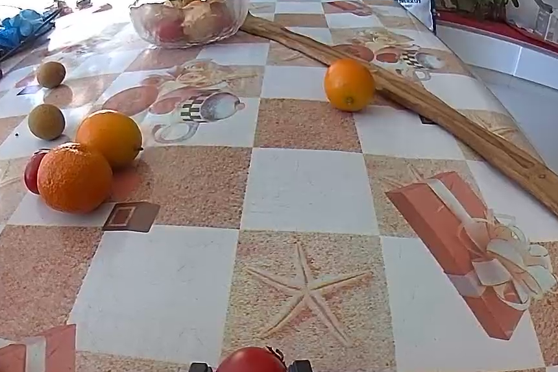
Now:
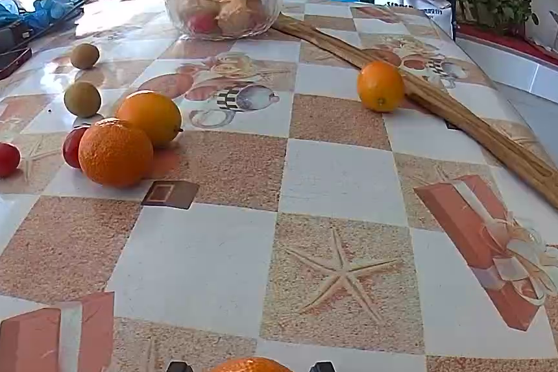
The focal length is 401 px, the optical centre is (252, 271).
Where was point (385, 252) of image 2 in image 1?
[353, 265]
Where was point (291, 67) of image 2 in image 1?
[258, 70]
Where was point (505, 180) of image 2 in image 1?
[484, 175]
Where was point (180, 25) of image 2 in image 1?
[145, 35]
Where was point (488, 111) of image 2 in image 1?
[466, 102]
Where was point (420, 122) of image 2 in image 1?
[393, 119]
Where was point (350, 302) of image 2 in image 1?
[314, 323]
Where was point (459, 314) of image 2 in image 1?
[434, 327]
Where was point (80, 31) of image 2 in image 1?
[50, 47]
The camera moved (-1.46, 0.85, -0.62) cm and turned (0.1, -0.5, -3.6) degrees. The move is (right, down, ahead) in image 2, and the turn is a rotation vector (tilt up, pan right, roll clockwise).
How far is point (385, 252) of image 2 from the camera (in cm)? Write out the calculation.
Match in image 1: (353, 265)
Lens distortion: too large to triangulate
Depth: about 16.7 cm
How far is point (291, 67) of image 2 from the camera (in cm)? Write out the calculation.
Match in image 1: (258, 70)
Lens distortion: too large to triangulate
Depth: about 30.2 cm
